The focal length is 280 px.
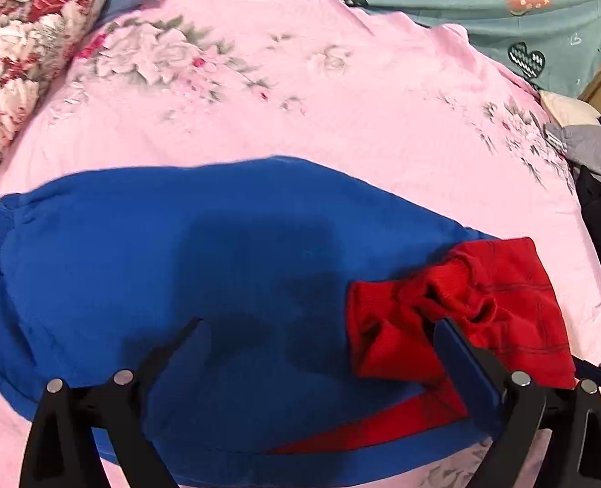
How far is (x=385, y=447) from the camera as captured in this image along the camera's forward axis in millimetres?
118

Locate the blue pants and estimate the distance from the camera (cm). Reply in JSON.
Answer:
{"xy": [148, 261], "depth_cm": 14.1}

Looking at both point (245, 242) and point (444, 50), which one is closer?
point (245, 242)

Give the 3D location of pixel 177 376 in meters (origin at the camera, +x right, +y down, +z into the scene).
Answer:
(-0.043, 0.045, 0.082)

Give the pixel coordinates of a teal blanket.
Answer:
[458, 1]

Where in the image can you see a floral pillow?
[15,55]

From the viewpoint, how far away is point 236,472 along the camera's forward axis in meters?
0.102

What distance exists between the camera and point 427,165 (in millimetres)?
248

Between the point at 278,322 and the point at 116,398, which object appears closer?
the point at 116,398

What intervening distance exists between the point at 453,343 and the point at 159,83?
1.033 ft

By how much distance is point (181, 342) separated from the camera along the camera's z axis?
0.088 metres

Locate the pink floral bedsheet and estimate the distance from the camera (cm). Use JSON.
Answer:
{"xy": [276, 101], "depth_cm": 24.2}

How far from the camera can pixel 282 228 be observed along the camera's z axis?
16.8 centimetres

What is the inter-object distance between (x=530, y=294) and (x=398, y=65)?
319 mm

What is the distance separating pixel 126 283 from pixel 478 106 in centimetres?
48.6

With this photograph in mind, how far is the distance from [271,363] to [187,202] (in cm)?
10.2

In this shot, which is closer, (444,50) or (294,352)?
(294,352)

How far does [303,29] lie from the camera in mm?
294

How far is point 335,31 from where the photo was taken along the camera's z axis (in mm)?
312

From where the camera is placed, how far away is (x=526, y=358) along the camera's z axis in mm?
124

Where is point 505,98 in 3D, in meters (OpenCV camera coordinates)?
(0.371, -0.270, 0.362)
